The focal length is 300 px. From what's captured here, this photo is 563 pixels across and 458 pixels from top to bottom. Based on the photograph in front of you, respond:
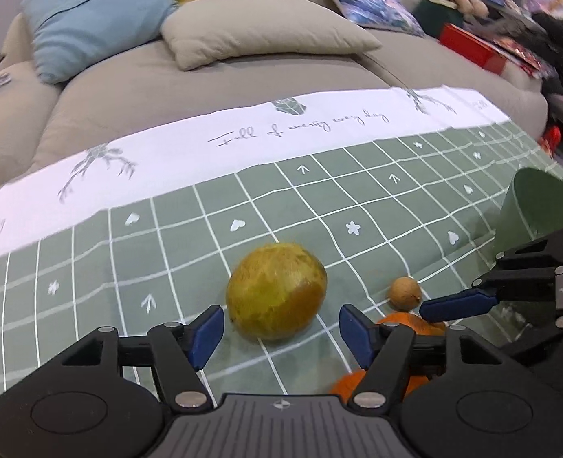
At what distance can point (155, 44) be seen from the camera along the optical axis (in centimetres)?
63.5

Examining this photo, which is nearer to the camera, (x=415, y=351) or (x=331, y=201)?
(x=415, y=351)

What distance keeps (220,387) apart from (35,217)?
295 millimetres

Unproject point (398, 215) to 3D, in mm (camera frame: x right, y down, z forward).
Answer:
(119, -15, 294)

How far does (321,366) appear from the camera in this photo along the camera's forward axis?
19.7cm

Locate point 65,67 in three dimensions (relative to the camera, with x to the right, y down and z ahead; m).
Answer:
(-0.550, -0.418, 0.547)

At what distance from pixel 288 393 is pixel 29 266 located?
0.277m

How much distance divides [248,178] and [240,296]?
16.9 centimetres

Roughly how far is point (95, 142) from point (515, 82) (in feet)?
4.435

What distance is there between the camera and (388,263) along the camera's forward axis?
0.255 m

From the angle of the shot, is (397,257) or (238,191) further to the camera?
(238,191)

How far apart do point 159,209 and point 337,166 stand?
203 mm

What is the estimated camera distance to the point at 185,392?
62 millimetres

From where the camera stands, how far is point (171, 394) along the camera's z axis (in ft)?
0.199

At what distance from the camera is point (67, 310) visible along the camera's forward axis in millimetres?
206

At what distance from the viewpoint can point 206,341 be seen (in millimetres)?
114

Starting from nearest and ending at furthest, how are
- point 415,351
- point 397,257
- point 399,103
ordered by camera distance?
point 415,351 → point 397,257 → point 399,103

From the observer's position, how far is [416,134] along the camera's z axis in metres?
0.415

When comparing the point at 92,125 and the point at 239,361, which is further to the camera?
the point at 92,125

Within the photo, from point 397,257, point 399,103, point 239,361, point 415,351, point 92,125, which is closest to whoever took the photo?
point 415,351

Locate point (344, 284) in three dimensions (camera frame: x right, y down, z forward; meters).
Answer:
(0.051, 0.045, 0.240)

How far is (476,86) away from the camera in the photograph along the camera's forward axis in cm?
66.7

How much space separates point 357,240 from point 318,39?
48.7cm
